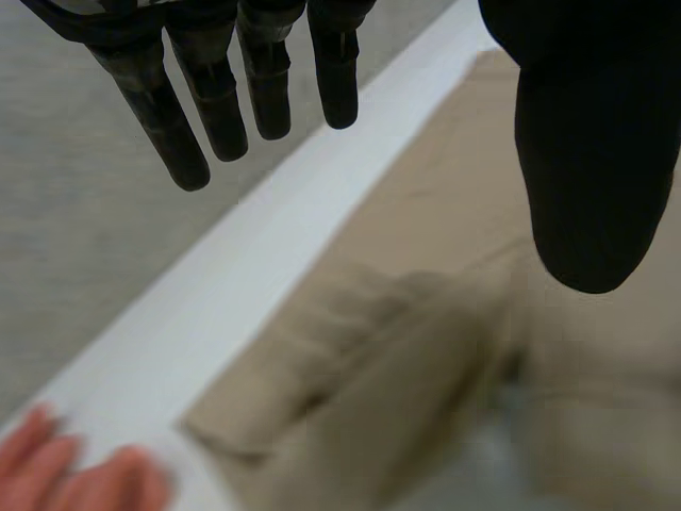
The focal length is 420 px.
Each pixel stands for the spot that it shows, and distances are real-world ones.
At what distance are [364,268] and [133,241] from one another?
0.449 m

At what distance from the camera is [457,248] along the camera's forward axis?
0.300 metres

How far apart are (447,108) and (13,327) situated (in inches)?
25.61

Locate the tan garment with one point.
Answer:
(447,352)

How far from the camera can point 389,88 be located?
68.2 cm

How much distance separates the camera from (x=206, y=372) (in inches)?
14.59

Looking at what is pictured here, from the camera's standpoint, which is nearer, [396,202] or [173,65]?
[396,202]

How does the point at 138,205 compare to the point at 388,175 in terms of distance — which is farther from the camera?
the point at 138,205

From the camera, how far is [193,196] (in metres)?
0.677

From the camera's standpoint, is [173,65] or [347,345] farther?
[173,65]

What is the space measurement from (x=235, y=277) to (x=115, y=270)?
0.265 m

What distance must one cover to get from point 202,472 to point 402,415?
15.1 centimetres

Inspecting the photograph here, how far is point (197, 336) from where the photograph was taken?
0.432 m

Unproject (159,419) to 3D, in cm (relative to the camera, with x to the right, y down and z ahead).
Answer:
(-15.8, 14.0, 36.0)

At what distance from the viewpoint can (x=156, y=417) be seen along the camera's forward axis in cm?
36.3

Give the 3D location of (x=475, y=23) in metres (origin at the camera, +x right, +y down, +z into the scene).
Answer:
(0.216, -0.380, 0.670)

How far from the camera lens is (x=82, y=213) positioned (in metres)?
0.598

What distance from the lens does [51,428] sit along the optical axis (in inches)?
16.84
